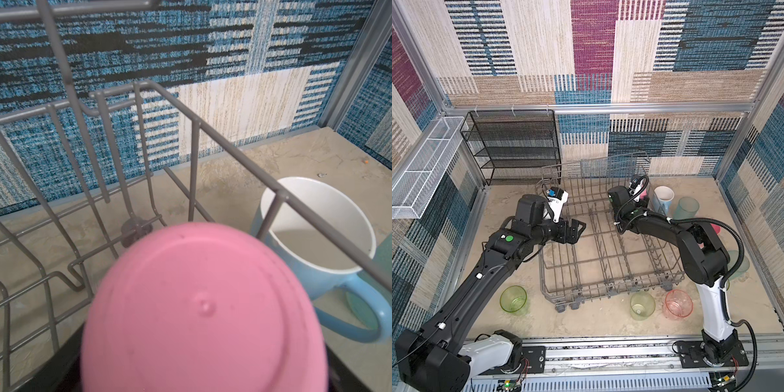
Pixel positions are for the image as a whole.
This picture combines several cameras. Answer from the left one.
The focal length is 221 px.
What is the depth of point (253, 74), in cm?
34.6
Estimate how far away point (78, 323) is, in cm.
9.1
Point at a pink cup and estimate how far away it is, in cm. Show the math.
Pixel: (202, 315)
Edge pixels: (90, 307), (312, 307)
Size in the image = 312 - 90 = 222 px
Physical size ~ 6.3 cm
Depth = focal length * physical size / size in the image = 221 * 6.3 / 222 = 6.3 cm
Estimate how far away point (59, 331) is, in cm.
7.8
